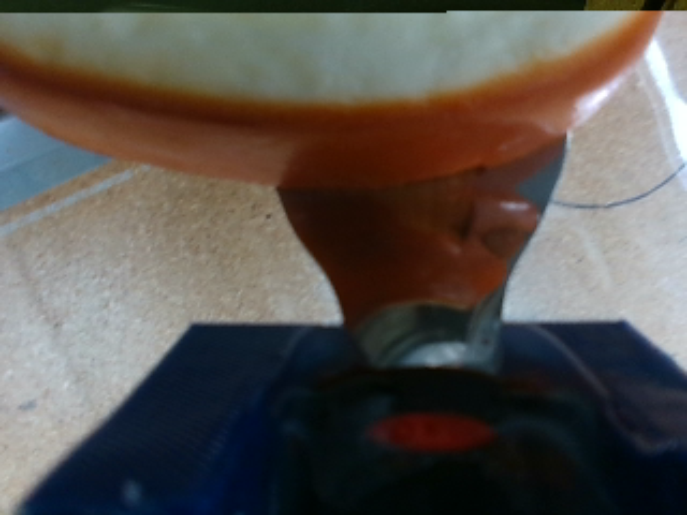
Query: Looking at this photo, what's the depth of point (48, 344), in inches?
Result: That's 10.1 inches.
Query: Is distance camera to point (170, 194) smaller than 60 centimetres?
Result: yes
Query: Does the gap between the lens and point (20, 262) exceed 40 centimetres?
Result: no
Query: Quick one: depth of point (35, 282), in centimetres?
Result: Its depth is about 25.3 centimetres.
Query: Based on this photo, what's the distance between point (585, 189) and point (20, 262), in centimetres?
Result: Somewhere around 22.8 centimetres.
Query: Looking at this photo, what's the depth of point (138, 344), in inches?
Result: 10.2 inches.
